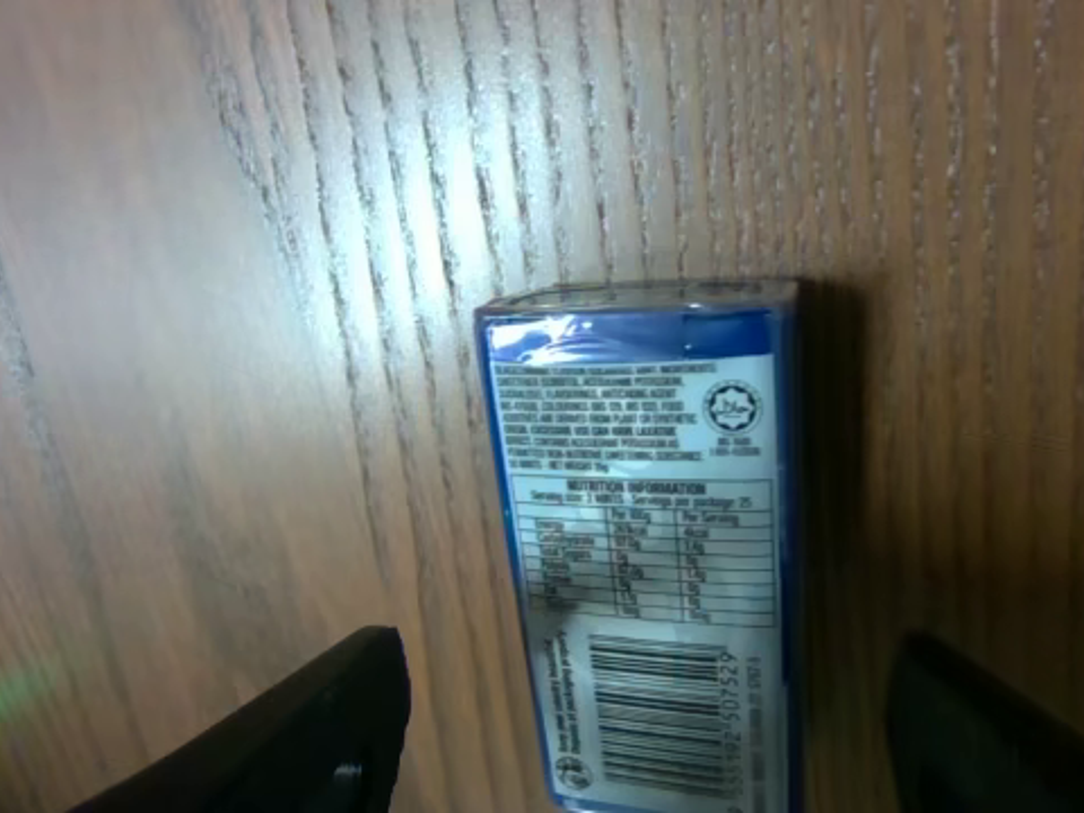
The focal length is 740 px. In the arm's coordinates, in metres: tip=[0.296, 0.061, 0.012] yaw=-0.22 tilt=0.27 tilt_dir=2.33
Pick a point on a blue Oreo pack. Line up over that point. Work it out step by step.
Blue Oreo pack: at (637, 371)
Spot straight below the gripper: (634, 664)
Error right in the image ~ 0.000 m
Error up in the image ~ 0.040 m
Image right, in the arm's axes = (cos(yaw), sin(yaw)) = (cos(-0.22), sin(-0.22)) = (0.976, -0.218)
Image up, in the arm's axes = (-sin(yaw), cos(yaw)) = (0.218, 0.976)
Move = error right * image right + error up * image up = 0.000 * (0.976, -0.218) + 0.040 * (0.218, 0.976) = (0.009, 0.039) m
Target = tip + move = (0.296, 0.061) + (0.009, 0.039) = (0.305, 0.100) m
Length of the move = sqrt(0.009**2 + 0.039**2) = 0.040 m
Lined up already (within 0.02 m)? 0.040 >= 0.02, so no
